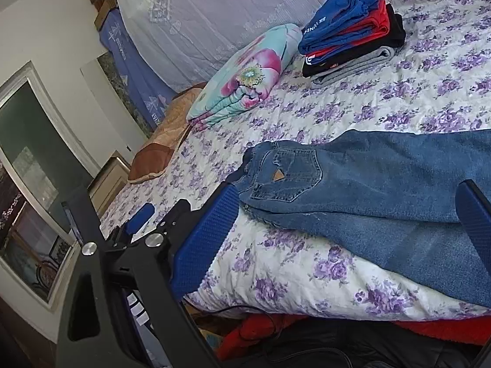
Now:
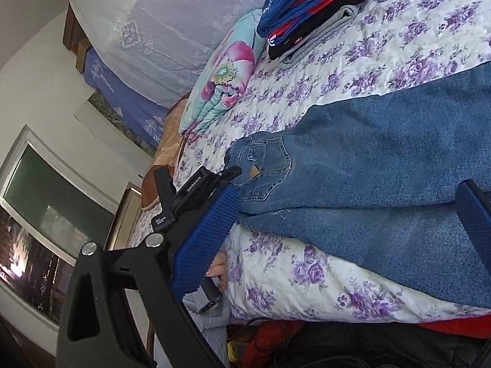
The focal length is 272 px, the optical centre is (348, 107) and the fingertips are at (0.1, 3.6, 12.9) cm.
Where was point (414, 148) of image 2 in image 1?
[442, 180]
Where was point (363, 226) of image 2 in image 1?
[391, 235]
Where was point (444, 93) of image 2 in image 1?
[470, 143]
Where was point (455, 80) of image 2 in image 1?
[480, 135]
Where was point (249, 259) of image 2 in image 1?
[263, 252]
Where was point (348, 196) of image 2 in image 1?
[386, 208]
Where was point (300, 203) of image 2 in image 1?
[337, 208]
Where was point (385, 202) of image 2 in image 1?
[419, 216]
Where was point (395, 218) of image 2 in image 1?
[420, 231]
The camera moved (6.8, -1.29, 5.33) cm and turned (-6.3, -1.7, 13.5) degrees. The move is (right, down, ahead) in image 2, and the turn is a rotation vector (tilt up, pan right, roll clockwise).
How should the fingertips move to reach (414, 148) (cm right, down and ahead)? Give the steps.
Match in image 1: (442, 180)
Lens distortion: too large to triangulate
Estimated depth ≈ 22.8 cm
Right of the camera ≈ 5.6 cm
Down from the camera ≈ 3.6 cm
Offset = (right, down, depth) − fingertips = (5.6, 3.6, 22.8) − (0.1, 3.6, 12.9) = (5.5, 0.0, 9.9) cm
Is that point where the fingertips would close? no
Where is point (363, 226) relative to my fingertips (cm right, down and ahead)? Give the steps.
Match in image 1: (391, 235)
Lens distortion: too large to triangulate
Estimated depth ≈ 22.2 cm
Right of the camera ≈ 1.3 cm
Down from the camera ≈ 10.5 cm
Offset = (right, down, depth) − fingertips = (1.3, 10.5, 22.2) − (0.1, 3.6, 12.9) = (1.2, 6.9, 9.3) cm
Is that point where the fingertips would close? no
